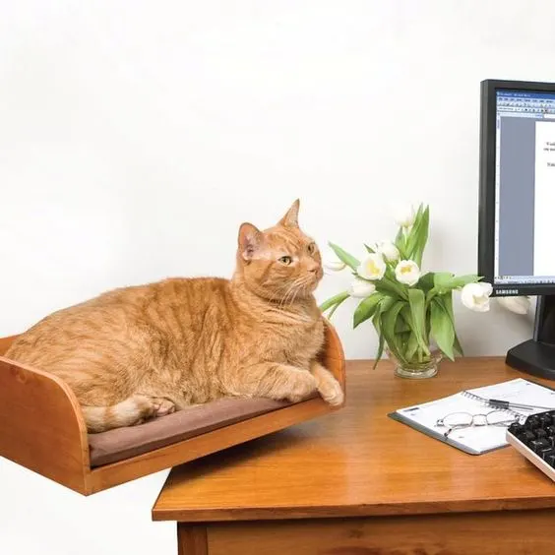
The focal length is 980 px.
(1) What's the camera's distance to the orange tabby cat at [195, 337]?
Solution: About 1.70 m from the camera.
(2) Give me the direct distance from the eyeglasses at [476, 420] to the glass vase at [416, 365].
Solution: Roughly 0.29 m in a straight line.
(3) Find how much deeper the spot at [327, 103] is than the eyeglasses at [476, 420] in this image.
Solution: Roughly 0.40 m.
